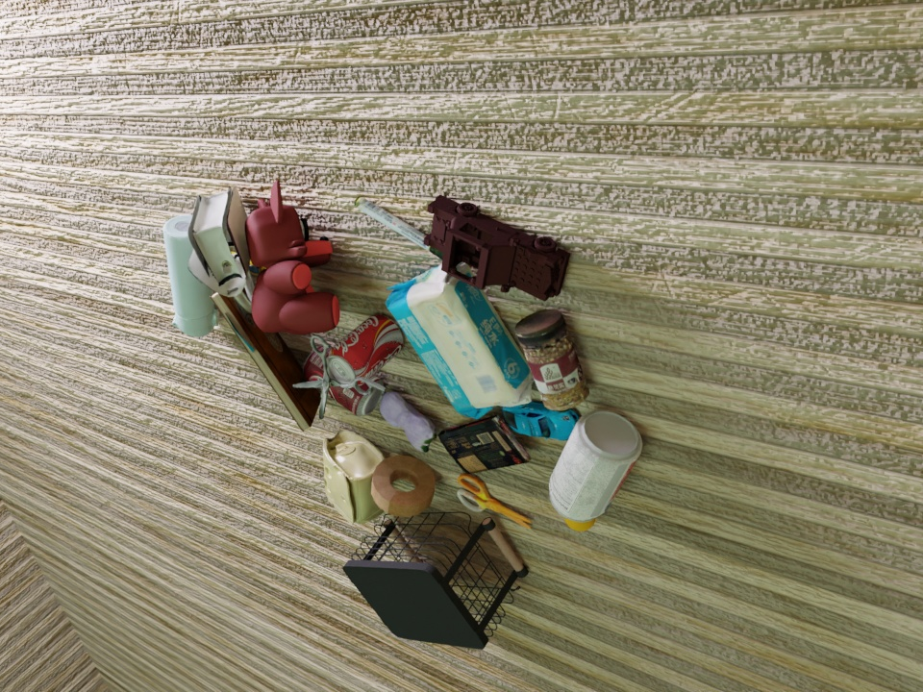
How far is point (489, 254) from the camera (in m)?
0.953
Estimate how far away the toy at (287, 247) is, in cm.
117.4
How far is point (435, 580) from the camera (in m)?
1.276
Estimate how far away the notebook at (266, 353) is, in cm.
130.2
